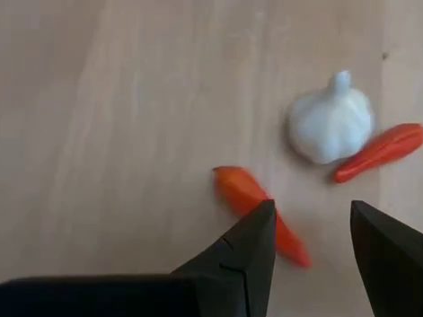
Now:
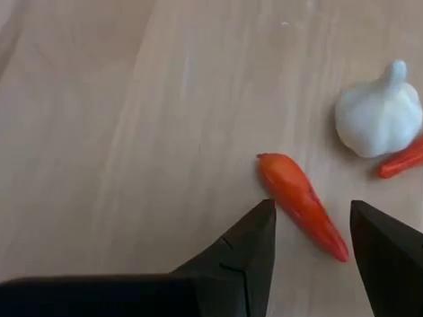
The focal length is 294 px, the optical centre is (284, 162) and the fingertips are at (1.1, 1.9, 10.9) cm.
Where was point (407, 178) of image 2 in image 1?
[362, 181]
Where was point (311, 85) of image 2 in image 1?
[264, 95]
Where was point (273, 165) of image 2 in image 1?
[230, 178]
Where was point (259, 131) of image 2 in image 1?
[213, 144]
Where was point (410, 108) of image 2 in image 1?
[358, 113]
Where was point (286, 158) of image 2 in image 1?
[243, 170]
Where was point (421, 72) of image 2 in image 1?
[371, 77]
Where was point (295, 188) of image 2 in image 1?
[253, 198]
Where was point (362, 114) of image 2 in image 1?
[312, 122]
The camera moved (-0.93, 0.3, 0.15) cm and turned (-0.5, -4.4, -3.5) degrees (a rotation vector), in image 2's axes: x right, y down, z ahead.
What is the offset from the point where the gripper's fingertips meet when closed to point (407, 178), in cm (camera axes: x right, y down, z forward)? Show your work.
In image 1: (362, 181)
Lens distortion: small
Corrected for the turn = (362, 181) rotated by (0.5, 4.4, 3.5) degrees = (385, 184)
Parallax in x = 385 − 407 = -22 px
Pixels from centre = 385 − 284 = 101 px
Depth = (focal length × move right − pixels from centre × move ahead) ÷ parallax = (294 × (-0.93) − 101 × 0.15) ÷ (-22) = (-273.42 − 15.15) ÷ (-22) = -288.57 ÷ (-22) = 13.1 cm
Right of the camera = (x − centre x) × depth ÷ focal length = (407 − 284) × 13.1 ÷ 294 = 5.5 cm
Down from the camera = (y − centre y) × depth ÷ focal length = (178 − 162) × 13.1 ÷ 294 = 0.7 cm
Offset = (right, down, depth) − fingertips = (5.5, 0.7, 13.1) − (1.1, 1.9, 10.9) = (4.4, -1.2, 2.2) cm
Between the fingers? no
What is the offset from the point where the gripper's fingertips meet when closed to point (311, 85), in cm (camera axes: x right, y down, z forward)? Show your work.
In image 1: (264, 95)
Lens distortion: small
Corrected for the turn = (264, 95) rotated by (0.5, 4.4, 3.5) degrees = (291, 92)
Parallax in x = 291 − 311 = -20 px
Pixels from centre = 291 − 284 = 7 px
Depth = (focal length × move right − pixels from centre × move ahead) ÷ parallax = (294 × (-0.93) − 7 × 0.15) ÷ (-20) = (-273.42 − 1.05) ÷ (-20) = -274.47 ÷ (-20) = 13.7 cm
Right of the camera = (x − centre x) × depth ÷ focal length = (311 − 284) × 13.7 ÷ 294 = 1.3 cm
Down from the camera = (y − centre y) × depth ÷ focal length = (85 − 162) × 13.7 ÷ 294 = -3.6 cm
Offset = (right, down, depth) − fingertips = (1.3, -3.6, 13.7) − (1.1, 1.9, 10.9) = (0.2, -5.5, 2.8) cm
Between the fingers? no
